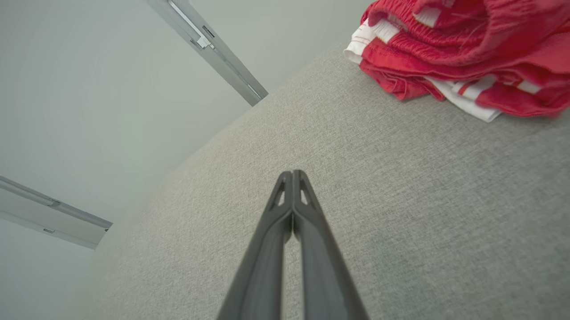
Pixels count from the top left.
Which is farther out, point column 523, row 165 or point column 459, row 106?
Point column 459, row 106, I'd say.
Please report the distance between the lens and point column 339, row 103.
It's about 23.7 cm away.
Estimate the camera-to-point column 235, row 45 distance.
Maybe 62.0 cm.
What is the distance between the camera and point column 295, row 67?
That's 68.3 cm.
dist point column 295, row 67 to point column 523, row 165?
Looks like 64.5 cm.
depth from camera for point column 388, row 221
The camera is 14.4 cm from point column 388, row 221.
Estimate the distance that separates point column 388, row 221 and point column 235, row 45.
It comes to 63.8 cm.
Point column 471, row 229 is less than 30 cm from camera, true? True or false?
true
